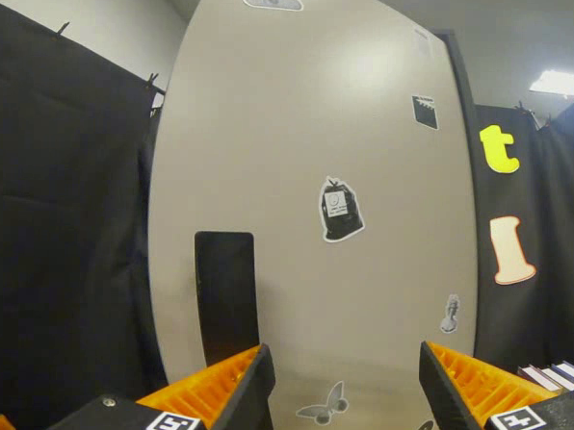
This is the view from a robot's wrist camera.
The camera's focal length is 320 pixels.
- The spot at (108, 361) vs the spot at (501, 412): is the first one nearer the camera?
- Nope.
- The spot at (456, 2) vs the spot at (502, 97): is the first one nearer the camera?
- Yep.
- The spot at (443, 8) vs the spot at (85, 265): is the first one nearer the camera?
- Nope.
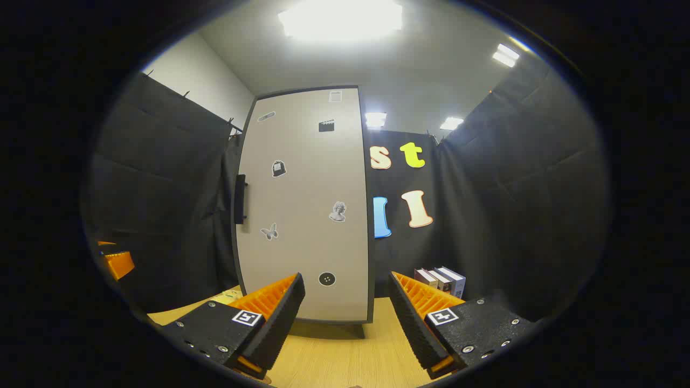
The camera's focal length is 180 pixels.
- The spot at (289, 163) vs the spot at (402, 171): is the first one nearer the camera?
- Yep.
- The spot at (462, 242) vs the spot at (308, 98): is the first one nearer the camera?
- Nope.
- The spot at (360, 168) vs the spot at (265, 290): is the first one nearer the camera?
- Nope.
